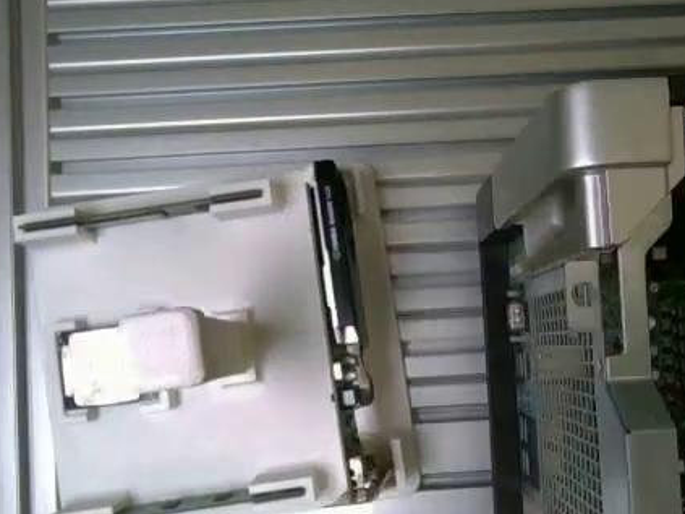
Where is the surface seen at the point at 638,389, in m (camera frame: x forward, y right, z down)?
(0.214, 0.103, 0.046)

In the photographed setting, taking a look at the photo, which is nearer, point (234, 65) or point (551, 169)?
point (551, 169)

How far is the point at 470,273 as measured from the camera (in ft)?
1.249

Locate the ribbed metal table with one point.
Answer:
(340, 15)

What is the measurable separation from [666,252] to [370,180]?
0.176 m

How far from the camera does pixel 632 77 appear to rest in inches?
15.29

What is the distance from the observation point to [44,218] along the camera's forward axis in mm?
361

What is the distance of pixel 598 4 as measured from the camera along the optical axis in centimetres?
39.6

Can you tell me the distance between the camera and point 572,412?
257mm

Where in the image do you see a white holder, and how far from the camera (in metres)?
(178, 420), 0.363 metres

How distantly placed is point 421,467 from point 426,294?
0.338 ft

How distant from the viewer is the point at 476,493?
36.1 cm

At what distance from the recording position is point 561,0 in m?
0.397

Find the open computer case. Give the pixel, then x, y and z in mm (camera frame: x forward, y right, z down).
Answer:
(583, 145), at (216, 82, -38)

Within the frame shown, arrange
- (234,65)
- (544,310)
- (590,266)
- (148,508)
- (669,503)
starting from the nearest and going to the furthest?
(669,503)
(590,266)
(544,310)
(148,508)
(234,65)

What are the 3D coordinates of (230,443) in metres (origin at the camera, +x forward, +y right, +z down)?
(0.360, -0.064, 0.107)

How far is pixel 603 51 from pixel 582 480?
26.7 centimetres

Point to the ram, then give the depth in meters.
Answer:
(187, 503), 0.346 meters

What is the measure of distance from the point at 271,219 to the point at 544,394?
18.2cm

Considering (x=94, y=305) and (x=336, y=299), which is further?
(x=94, y=305)

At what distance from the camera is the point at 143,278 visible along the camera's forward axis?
0.375 meters
